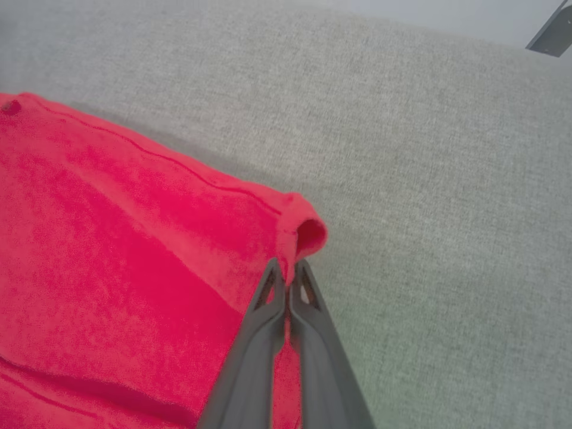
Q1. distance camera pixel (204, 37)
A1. approx. 23 cm

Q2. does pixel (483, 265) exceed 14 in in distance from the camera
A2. no

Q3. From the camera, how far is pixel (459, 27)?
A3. approx. 37 cm

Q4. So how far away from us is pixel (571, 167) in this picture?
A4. approx. 17 cm

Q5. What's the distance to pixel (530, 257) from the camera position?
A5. approx. 15 cm

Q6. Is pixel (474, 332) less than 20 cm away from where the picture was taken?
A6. yes

